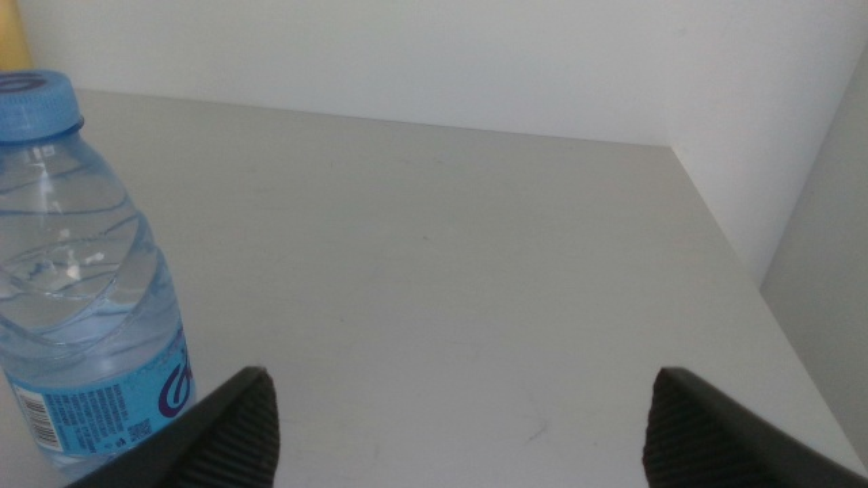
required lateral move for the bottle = left
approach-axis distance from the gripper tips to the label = 9 centimeters
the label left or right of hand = left
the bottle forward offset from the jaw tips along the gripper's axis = 9 centimeters
